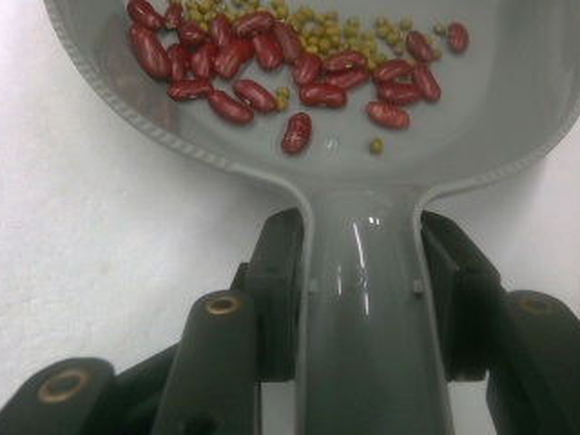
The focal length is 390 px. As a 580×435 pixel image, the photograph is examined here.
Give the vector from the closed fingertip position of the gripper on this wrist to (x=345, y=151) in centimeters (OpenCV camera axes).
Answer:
(0.0, -2.9, 1.2)

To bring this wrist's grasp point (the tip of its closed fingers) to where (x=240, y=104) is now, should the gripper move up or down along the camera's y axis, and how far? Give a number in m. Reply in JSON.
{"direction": "up", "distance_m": 0.042}

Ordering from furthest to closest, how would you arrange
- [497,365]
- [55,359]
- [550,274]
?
[550,274]
[55,359]
[497,365]

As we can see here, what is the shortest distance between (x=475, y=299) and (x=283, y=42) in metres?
0.105

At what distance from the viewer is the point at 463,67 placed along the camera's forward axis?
14.8 cm

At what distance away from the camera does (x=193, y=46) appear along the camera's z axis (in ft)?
0.424

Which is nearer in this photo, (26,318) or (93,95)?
(26,318)

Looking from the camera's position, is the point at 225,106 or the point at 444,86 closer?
the point at 225,106

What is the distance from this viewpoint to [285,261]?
76mm

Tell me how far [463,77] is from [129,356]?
0.480ft

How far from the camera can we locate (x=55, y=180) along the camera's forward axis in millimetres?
123

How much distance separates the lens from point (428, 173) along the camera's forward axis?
4.49 inches

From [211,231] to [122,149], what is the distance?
39mm

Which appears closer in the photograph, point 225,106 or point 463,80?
point 225,106

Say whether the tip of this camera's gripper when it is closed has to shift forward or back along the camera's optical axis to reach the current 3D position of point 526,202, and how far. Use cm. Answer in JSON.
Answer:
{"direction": "forward", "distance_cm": 2.3}

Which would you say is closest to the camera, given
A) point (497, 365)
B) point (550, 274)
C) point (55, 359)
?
point (497, 365)

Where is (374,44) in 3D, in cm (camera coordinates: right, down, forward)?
(3.2, -6.5, 14.4)

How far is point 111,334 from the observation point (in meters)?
0.109

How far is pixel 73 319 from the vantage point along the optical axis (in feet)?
0.358

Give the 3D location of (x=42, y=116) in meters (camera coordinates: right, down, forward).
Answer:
(-0.078, -0.032, 0.130)

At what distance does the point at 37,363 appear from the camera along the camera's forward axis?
0.344ft

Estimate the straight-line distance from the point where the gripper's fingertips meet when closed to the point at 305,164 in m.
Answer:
0.028

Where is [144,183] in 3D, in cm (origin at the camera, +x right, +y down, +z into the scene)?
(-4.5, -1.0, 12.5)

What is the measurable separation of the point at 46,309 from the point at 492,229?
5.41 inches

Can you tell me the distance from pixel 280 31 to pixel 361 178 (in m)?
0.060

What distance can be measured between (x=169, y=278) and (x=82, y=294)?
23 mm

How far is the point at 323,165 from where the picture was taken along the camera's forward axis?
0.396ft
